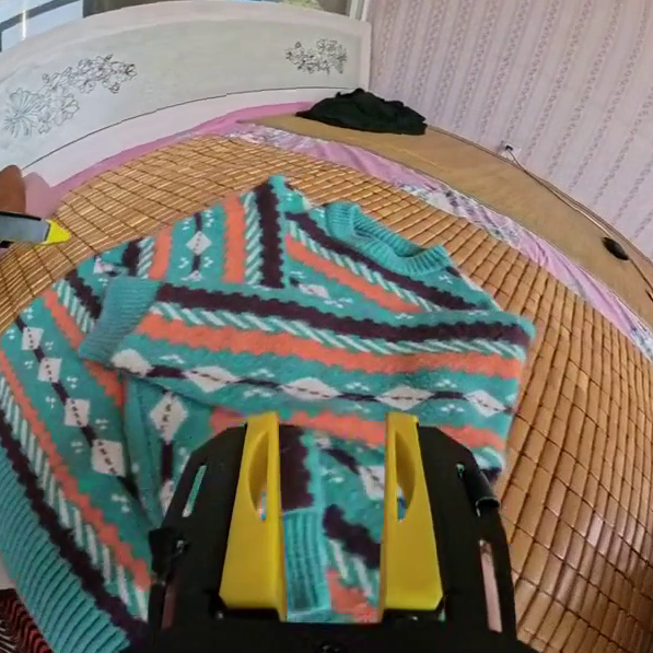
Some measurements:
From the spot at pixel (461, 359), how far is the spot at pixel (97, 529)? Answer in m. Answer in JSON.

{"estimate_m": 0.37}

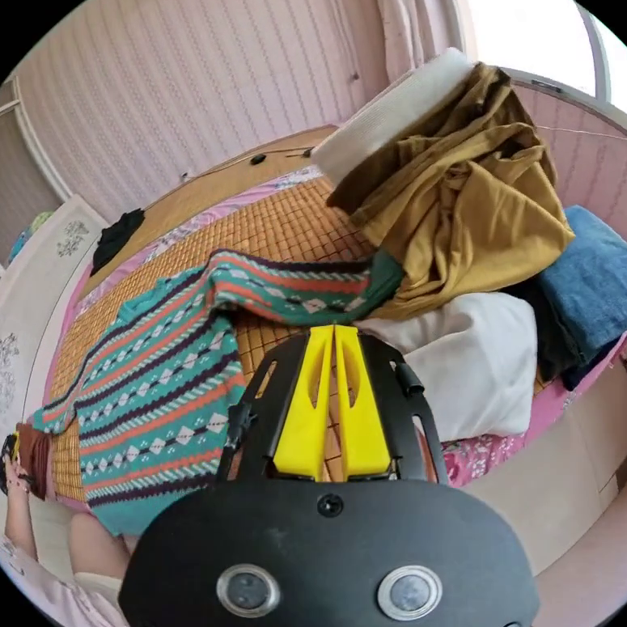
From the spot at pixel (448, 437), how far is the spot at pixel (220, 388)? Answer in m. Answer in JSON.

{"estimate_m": 0.34}

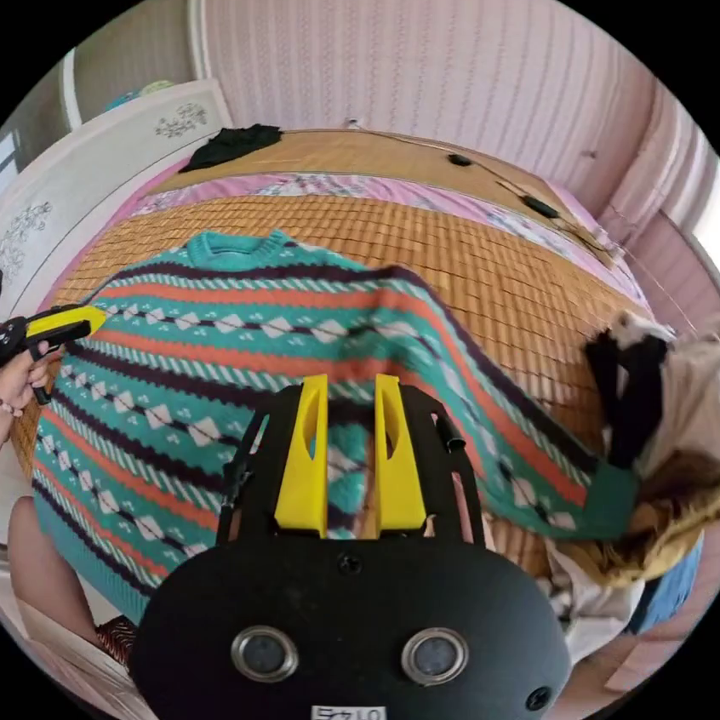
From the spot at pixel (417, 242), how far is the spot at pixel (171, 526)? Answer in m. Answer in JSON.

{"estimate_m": 0.57}

